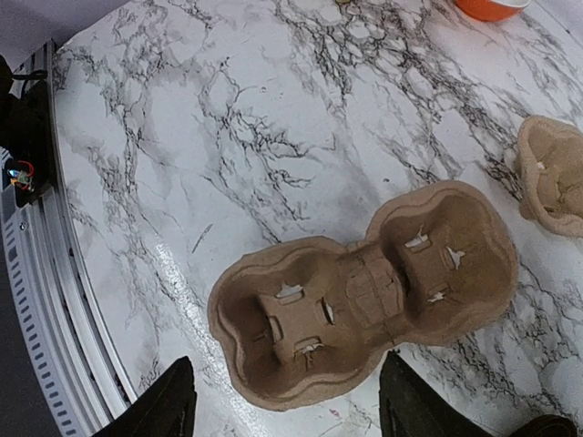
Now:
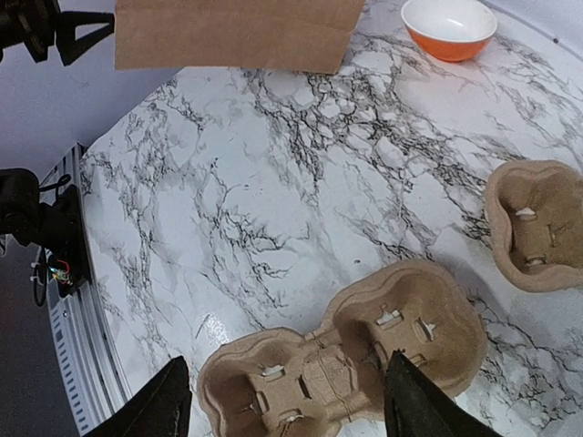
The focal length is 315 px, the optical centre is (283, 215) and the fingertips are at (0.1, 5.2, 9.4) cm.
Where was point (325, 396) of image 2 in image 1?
[370, 316]
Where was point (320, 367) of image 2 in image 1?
[369, 282]
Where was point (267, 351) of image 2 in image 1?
[298, 265]
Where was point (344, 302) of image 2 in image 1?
[391, 214]
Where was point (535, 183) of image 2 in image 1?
[556, 140]
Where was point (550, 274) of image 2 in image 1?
[568, 221]
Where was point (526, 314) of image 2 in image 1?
[535, 257]
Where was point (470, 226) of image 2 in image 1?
[492, 166]
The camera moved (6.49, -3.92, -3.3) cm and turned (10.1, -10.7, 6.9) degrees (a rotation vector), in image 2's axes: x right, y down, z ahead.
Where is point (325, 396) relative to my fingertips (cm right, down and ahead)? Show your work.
Match in image 1: (370, 316)
Lens distortion: significant, but it mostly cancels in the depth
Without the rotation = (370, 316) rotated by (-10.1, 10.7, -6.9) degrees = (465, 376)
Parallax in x = 465 - 325 = 140 px
Pixels from centre = 465 - 283 = 182 px
Depth = (focal length · move right - pixels from centre · move ahead) / parallax = (315 · 6.49 - 182 · (-3.3)) / 140 = (2044.35 - (-600.6)) / 140 = 2644.95 / 140 = 18.9 cm
Right of the camera ≈ 2.8 cm
Down from the camera ≈ 12.3 cm
Offset = (right, down, depth) - fingertips = (2.8, 12.3, 18.9) - (0.1, 5.2, 9.4) = (2.7, 7.1, 9.5) cm
Would closing now pinch that exact spot? no
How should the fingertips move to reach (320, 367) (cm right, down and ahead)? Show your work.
Match in image 1: (369, 282)
Lens distortion: significant, but it mostly cancels in the depth
Without the rotation = (369, 282) rotated by (-10.1, 10.7, -6.9) degrees = (456, 334)
Parallax in x = 456 - 320 = 136 px
Pixels from centre = 456 - 283 = 173 px
Depth = (focal length · move right - pixels from centre · move ahead) / parallax = (315 · 6.49 - 173 · (-3.3)) / 136 = (2044.35 - (-570.9)) / 136 = 2615.25 / 136 = 19.2 cm
Right of the camera ≈ 2.5 cm
Down from the camera ≈ 10.1 cm
Offset = (right, down, depth) - fingertips = (2.5, 10.1, 19.2) - (0.1, 5.2, 9.4) = (2.4, 4.9, 9.8) cm
Would closing now pinch that exact spot? no
